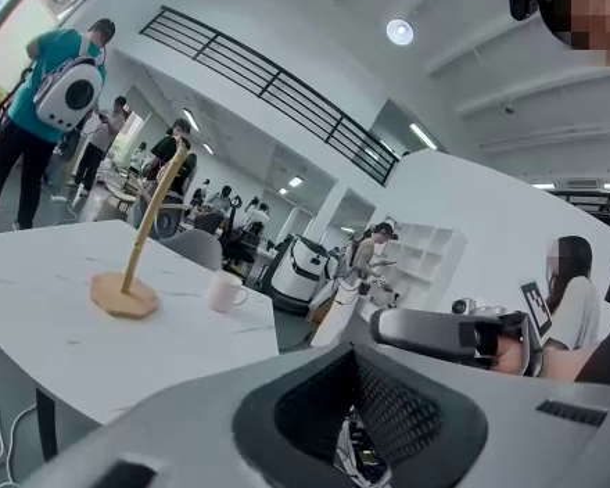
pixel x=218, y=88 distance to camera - 312.8 cm
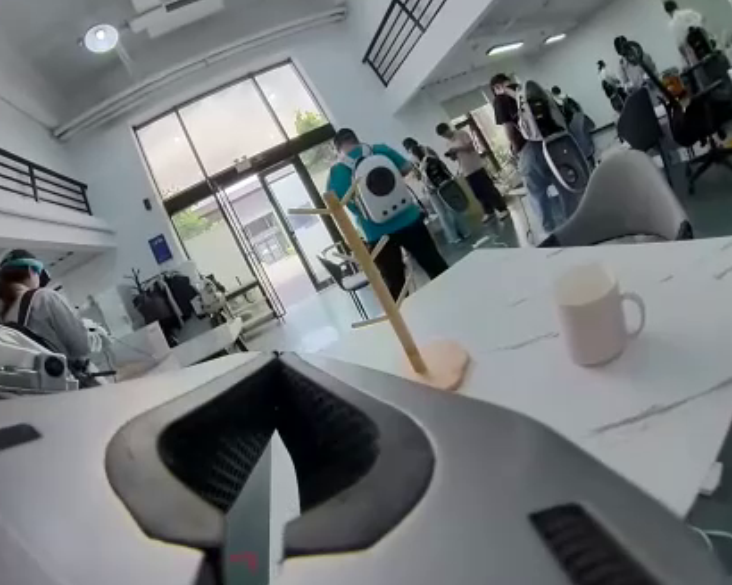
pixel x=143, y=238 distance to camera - 326.9 cm
